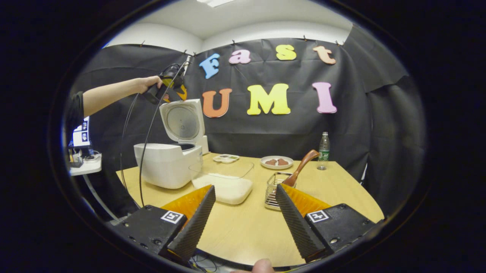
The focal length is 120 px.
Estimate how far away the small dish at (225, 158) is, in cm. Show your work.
True size ≈ 18.6 cm
Edges: (213, 158), (239, 158)
Apparent size = 239 − 213 = 26 px
Distance = focal length × true size ÷ apparent size = 120 × 18.6 ÷ 26 = 85.8 cm
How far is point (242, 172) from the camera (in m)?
0.567
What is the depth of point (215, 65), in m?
1.079
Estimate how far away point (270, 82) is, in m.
0.933
